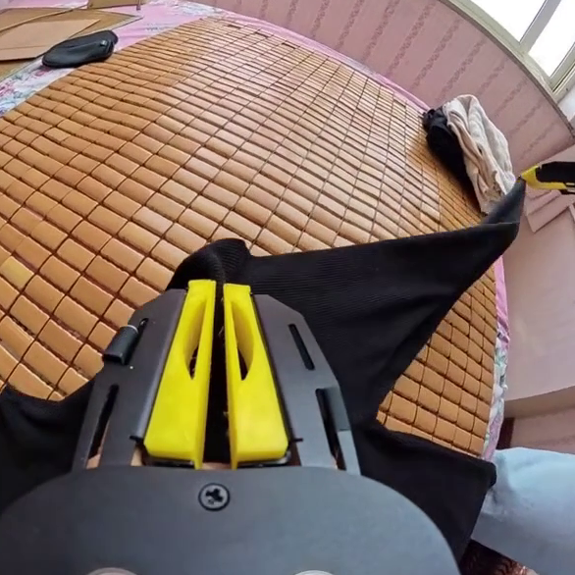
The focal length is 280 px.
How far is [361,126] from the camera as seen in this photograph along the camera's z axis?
0.535 meters

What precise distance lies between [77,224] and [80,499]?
307 millimetres

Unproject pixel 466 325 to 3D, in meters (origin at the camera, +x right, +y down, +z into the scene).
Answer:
(0.298, 0.061, 0.410)

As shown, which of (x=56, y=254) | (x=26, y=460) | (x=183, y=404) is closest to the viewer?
(x=183, y=404)

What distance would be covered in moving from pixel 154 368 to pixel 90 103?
0.500 m

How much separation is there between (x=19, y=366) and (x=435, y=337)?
50.3cm

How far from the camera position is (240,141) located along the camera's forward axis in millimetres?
381

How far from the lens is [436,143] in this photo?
59.8cm

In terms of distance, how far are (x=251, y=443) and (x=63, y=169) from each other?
39.3 cm

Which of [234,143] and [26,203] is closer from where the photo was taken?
[26,203]

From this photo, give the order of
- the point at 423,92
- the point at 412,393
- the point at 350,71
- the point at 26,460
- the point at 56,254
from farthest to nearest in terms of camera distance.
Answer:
1. the point at 423,92
2. the point at 350,71
3. the point at 412,393
4. the point at 56,254
5. the point at 26,460

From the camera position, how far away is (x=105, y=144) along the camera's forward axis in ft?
0.968

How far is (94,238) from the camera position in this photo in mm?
244

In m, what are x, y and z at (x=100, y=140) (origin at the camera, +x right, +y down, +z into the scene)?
(-0.256, -0.213, 0.295)

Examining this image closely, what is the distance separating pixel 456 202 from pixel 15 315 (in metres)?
0.785

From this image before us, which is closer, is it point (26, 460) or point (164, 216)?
point (26, 460)

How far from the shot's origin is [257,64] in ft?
1.713

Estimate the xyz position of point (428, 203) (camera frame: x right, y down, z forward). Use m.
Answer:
(0.281, -0.158, 0.498)

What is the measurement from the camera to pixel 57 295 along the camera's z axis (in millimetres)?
209

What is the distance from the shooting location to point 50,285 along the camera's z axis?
209 mm

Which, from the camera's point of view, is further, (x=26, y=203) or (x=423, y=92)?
(x=423, y=92)

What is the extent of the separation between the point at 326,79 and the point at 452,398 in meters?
0.731

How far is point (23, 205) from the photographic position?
22.0cm
